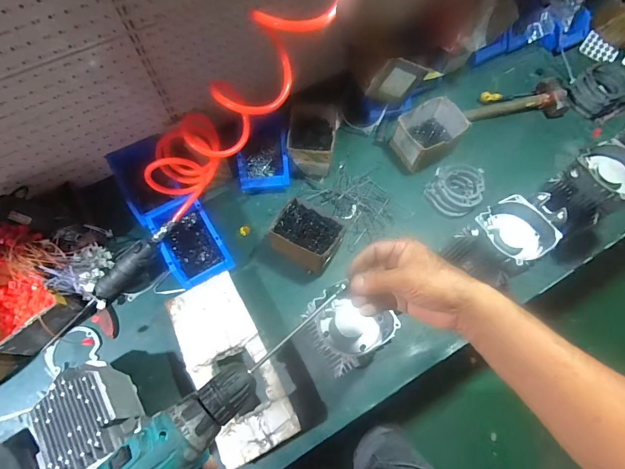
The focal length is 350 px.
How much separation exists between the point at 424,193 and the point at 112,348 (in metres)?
0.772

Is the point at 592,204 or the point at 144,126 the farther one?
the point at 144,126

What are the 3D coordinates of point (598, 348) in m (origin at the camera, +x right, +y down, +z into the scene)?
(1.348, 0.536, 1.668)

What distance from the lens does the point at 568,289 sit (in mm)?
1710

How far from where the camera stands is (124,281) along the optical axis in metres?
0.708

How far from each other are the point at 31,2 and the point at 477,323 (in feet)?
2.462

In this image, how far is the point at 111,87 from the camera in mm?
690

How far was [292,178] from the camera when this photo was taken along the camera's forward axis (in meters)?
0.864

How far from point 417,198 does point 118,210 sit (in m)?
0.742

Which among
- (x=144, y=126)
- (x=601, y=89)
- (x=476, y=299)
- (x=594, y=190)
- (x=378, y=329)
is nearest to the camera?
(x=476, y=299)

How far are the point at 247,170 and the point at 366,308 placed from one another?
0.579m

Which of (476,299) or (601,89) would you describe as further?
(601,89)

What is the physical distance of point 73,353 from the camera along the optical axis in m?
0.710

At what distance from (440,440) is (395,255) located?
3.953 ft

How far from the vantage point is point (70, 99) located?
2.197ft

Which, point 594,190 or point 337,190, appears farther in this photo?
point 337,190

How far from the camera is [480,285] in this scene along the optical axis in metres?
0.357

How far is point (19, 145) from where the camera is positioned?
0.697m

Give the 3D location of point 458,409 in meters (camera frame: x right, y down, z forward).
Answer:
(0.555, 0.666, 1.336)

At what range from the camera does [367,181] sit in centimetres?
87.0

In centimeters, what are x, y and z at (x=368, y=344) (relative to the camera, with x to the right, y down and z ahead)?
(8.9, 17.4, 55.5)

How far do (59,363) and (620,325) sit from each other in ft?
6.957

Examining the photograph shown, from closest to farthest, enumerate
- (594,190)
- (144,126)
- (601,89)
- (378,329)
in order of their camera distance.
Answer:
(378,329)
(594,190)
(144,126)
(601,89)
